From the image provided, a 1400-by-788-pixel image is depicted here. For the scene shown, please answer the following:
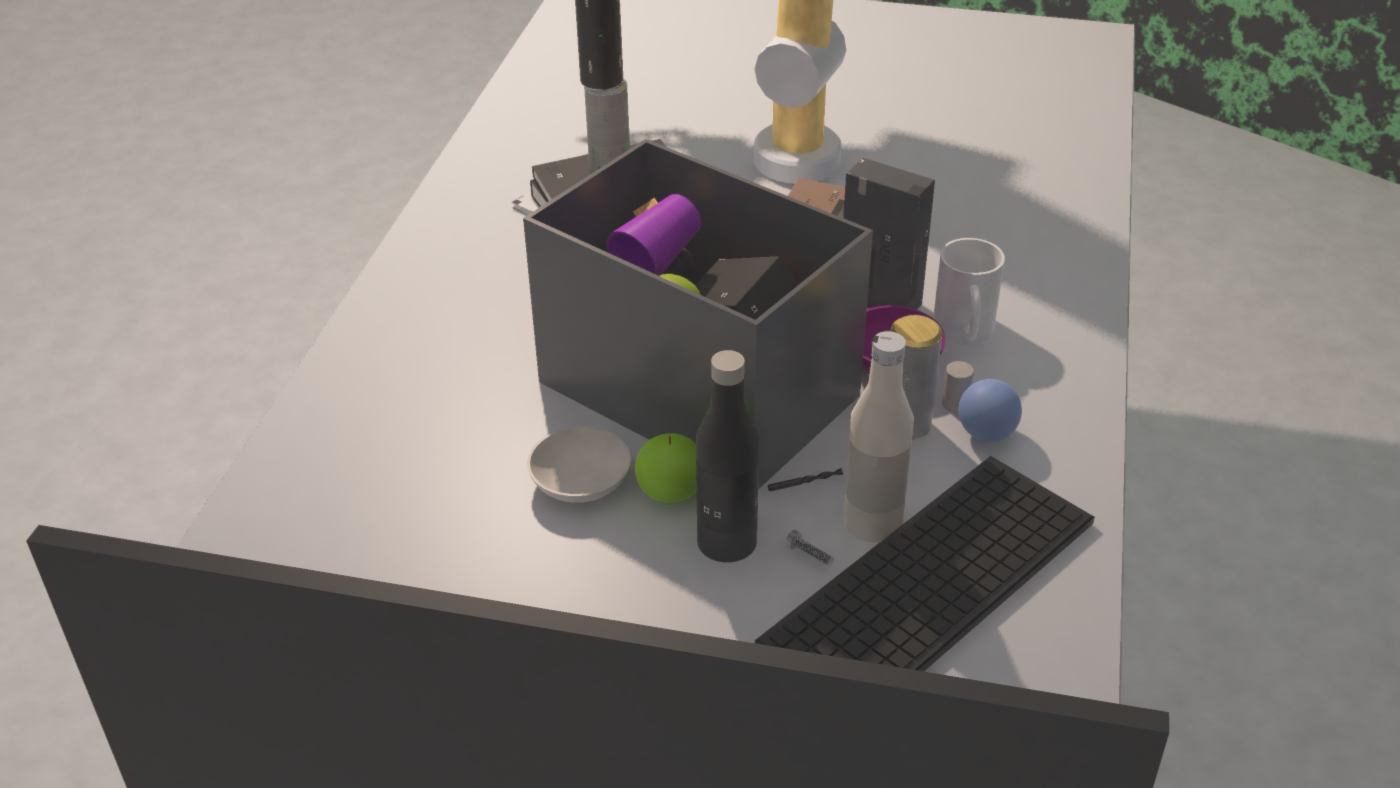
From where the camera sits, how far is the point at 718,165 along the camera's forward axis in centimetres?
209.3

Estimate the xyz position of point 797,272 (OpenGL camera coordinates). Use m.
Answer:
(0.105, 0.131, -1.673)

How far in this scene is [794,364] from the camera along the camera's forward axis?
1557 mm

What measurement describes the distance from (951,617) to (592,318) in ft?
1.58

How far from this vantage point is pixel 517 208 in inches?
79.23

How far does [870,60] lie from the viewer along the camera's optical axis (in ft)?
7.61

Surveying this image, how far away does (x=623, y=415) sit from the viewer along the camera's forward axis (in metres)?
1.67

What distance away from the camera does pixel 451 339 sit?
180.4 cm

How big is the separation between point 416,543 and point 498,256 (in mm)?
501

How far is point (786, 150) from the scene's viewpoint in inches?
80.72

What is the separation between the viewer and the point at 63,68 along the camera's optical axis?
4.15 m

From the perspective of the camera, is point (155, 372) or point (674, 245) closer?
point (674, 245)

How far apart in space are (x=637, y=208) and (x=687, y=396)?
278 millimetres

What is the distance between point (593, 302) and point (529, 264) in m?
0.09

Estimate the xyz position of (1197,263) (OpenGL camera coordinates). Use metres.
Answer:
(1.098, 0.288, -3.415)

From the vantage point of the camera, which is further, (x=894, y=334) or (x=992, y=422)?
(x=992, y=422)
